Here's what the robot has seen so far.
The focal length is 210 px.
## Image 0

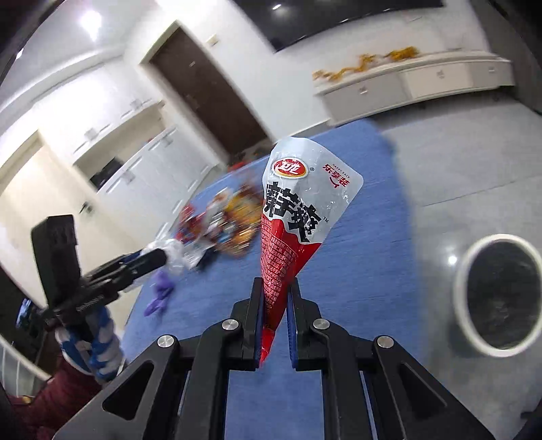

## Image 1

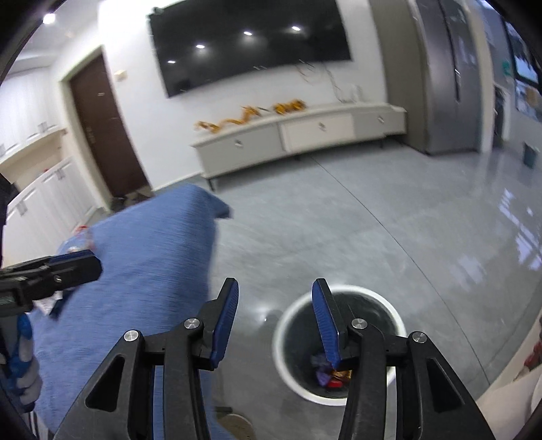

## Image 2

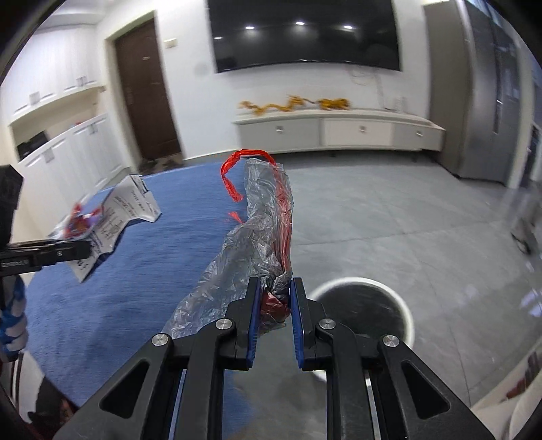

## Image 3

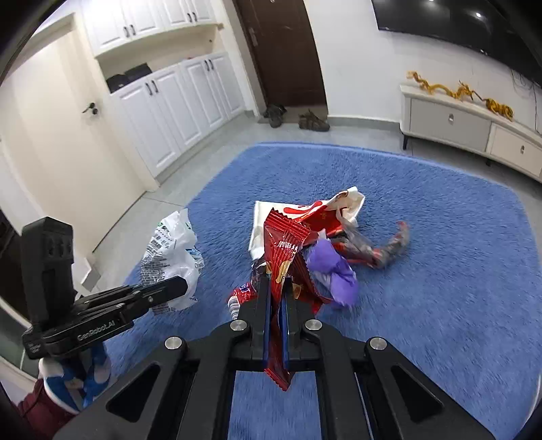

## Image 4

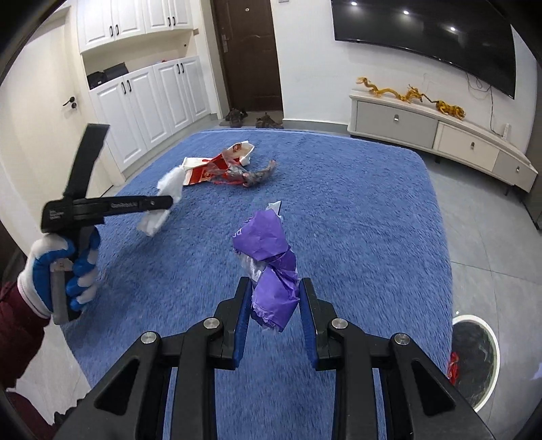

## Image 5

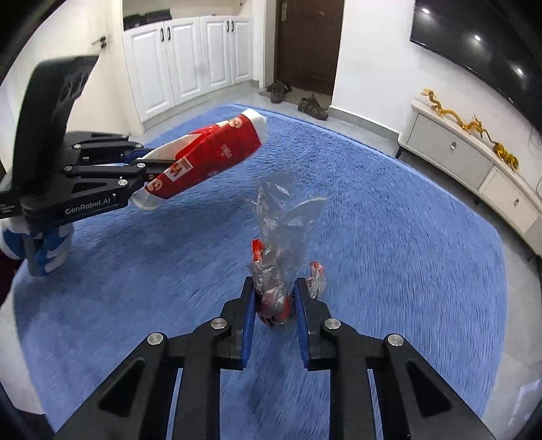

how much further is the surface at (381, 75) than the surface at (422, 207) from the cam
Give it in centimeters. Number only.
79.9
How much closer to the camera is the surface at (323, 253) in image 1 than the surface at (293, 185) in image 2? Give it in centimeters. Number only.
48.2
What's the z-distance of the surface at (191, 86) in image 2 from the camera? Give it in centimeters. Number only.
137.1
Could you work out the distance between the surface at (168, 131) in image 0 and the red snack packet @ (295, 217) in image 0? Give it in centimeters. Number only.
278.0
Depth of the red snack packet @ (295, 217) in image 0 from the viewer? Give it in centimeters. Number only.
10.1
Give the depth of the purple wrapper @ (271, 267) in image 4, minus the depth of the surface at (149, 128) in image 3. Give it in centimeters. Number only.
-124.0
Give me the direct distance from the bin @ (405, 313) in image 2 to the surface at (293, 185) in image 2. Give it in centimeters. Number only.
109.3
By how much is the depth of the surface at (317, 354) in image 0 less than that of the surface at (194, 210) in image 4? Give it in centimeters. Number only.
23.1
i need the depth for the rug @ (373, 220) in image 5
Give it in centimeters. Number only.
20.5
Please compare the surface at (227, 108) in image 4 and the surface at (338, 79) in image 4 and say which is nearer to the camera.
surface at (338, 79) in image 4
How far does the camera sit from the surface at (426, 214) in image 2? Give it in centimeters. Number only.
97.0
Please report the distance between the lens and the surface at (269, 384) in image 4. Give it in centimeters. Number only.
13.3
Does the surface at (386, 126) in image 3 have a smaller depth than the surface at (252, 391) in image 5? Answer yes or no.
No
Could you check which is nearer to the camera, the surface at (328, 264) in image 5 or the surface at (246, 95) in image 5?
surface at (328, 264) in image 5
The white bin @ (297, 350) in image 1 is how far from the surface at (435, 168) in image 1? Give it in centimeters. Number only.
160.3
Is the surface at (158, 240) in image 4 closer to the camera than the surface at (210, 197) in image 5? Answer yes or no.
No
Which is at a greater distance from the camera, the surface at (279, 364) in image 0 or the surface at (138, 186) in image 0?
surface at (138, 186) in image 0
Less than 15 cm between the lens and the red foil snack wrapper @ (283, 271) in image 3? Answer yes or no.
Yes
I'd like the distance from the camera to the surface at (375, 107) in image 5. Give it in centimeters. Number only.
123.3
